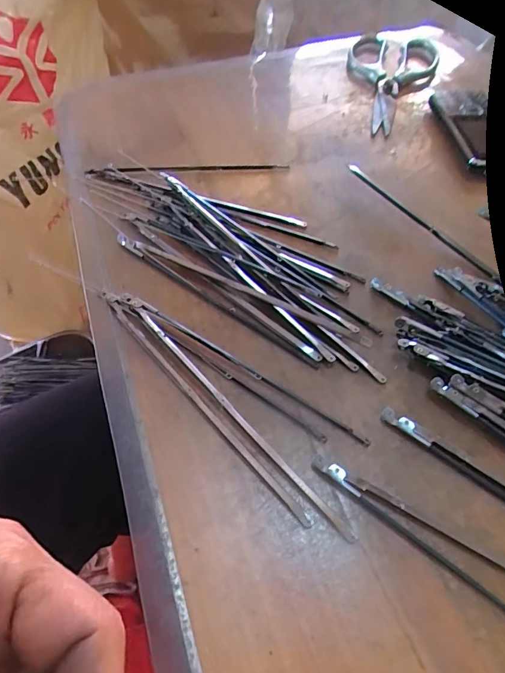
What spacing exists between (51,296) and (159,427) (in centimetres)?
98.3

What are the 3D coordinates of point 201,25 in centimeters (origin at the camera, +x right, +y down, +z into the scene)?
(-9.2, -55.8, 77.9)

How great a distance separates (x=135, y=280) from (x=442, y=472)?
221 millimetres

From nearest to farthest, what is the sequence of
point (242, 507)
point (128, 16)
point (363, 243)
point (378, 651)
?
point (378, 651) < point (242, 507) < point (363, 243) < point (128, 16)

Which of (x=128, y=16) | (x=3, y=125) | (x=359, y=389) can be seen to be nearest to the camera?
(x=359, y=389)

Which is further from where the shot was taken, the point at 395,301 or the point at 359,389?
the point at 395,301

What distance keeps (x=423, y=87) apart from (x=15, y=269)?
944 mm

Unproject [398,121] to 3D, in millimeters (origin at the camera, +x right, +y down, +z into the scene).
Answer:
(139, -204, 413)

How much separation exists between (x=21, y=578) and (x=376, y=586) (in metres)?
0.14

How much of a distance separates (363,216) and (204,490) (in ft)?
0.77

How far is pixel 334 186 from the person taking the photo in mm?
357

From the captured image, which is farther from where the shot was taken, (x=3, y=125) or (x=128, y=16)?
(x=128, y=16)

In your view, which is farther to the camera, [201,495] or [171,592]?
[201,495]

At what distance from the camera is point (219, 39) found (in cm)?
79.5

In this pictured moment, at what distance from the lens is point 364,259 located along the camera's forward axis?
30.5 centimetres

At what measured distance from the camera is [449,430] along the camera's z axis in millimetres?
228

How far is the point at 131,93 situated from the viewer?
18.62 inches

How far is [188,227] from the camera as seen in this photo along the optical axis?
0.32 meters

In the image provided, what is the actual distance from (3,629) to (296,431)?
14.7 centimetres

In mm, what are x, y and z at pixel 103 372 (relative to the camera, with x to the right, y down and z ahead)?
(-89, 21, 257)

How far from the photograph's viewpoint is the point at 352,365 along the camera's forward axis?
252 mm

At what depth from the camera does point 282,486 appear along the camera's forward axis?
213mm

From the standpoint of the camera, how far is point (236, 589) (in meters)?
0.19
